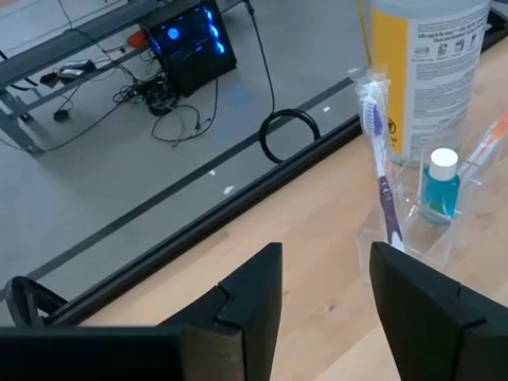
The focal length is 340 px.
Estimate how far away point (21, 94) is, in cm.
247.7
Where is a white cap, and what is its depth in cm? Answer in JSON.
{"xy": [443, 157], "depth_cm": 30.3}
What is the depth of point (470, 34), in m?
0.30
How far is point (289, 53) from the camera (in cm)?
242.3
